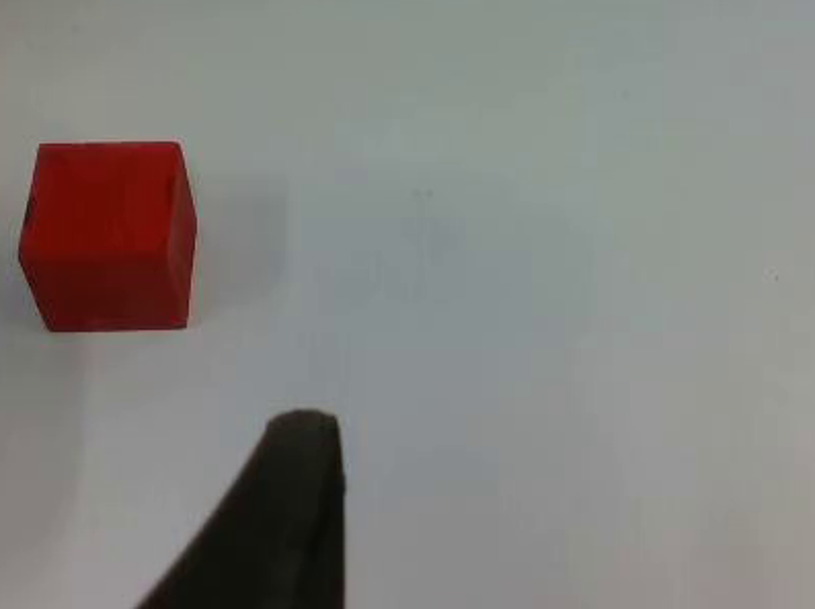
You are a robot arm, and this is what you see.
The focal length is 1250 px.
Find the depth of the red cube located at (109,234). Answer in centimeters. Approx. 40.5 centimeters
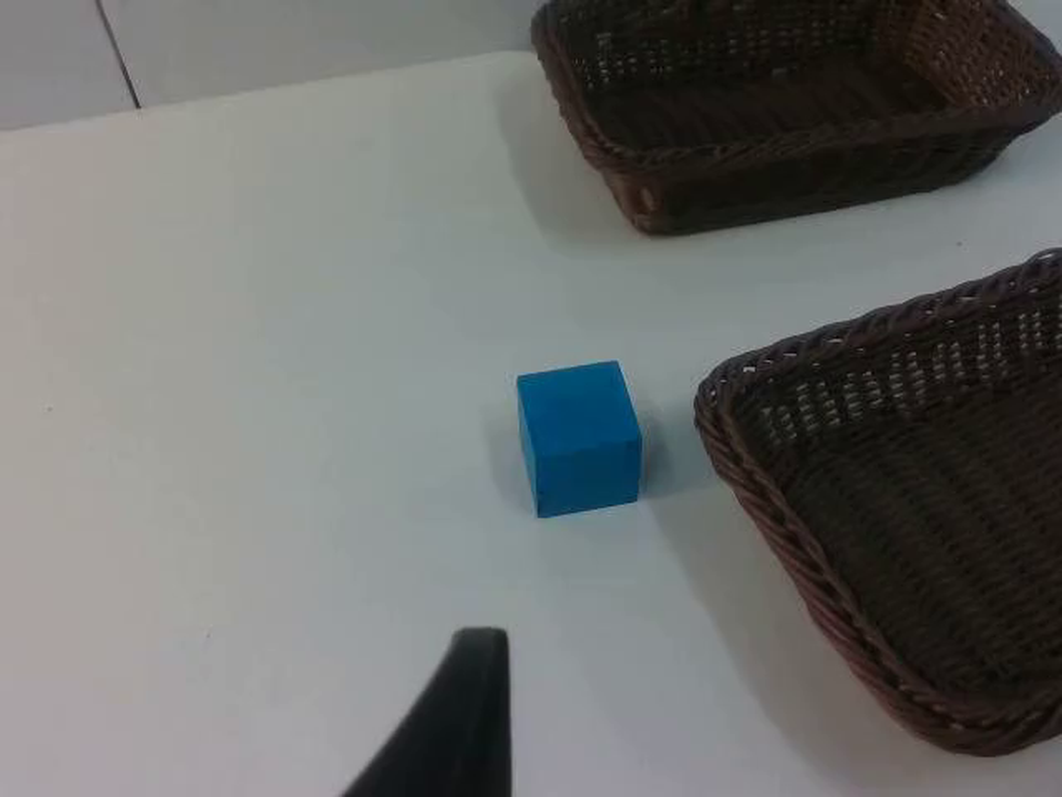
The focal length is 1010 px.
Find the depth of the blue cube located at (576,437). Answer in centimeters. Approx. 44.7 centimeters
